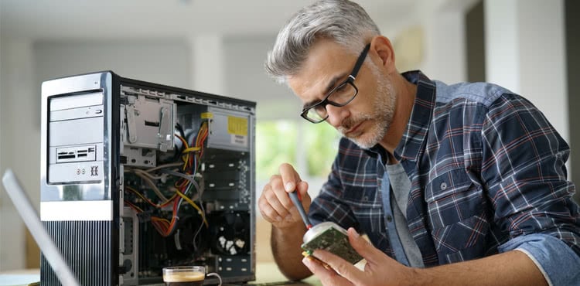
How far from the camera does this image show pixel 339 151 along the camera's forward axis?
1763 millimetres

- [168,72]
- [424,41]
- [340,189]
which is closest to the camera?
[340,189]

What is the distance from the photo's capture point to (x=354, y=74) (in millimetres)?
1392

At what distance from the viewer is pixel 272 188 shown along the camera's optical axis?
1.31m

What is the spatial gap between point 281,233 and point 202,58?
574 centimetres

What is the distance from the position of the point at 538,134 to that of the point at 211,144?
2.52 ft

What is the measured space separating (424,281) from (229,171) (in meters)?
0.70

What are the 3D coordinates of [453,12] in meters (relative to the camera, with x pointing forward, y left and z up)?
(5.15, -1.45, 1.15)

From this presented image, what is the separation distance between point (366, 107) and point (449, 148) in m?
0.22

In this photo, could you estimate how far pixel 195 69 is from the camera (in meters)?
7.16

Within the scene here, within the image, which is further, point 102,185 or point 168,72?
point 168,72

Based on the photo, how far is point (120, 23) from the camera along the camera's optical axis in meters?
6.47

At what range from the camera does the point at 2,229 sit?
6328 mm

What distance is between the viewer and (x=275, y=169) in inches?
294

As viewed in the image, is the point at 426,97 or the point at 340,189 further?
the point at 340,189

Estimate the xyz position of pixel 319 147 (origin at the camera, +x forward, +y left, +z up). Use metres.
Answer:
(7.50, -0.37, -0.05)

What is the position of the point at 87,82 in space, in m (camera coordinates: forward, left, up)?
(1.20, 0.42, 0.12)

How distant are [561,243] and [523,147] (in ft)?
0.69

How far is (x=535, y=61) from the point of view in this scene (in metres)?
3.44

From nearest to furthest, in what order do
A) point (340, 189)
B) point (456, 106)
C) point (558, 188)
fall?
point (558, 188), point (456, 106), point (340, 189)

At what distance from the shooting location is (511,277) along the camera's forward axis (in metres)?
1.07

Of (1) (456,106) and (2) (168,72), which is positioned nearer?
(1) (456,106)

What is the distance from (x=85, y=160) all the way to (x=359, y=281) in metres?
0.61
